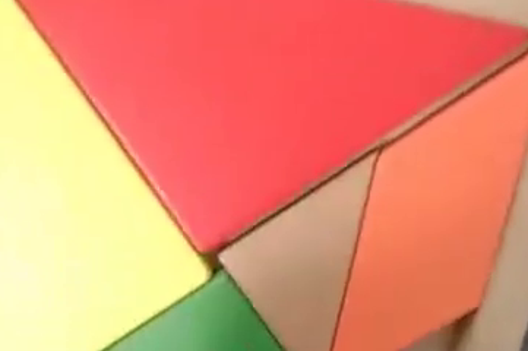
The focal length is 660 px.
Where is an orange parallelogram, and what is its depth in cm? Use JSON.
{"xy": [436, 212], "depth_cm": 12.1}
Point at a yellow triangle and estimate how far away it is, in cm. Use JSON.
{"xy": [35, 256], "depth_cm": 12.6}
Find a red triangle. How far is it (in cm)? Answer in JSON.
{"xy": [240, 79], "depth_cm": 11.6}
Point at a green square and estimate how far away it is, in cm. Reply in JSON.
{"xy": [202, 350], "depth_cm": 12.9}
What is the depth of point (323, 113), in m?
0.117
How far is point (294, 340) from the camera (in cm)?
12.8
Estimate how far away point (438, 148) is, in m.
0.118
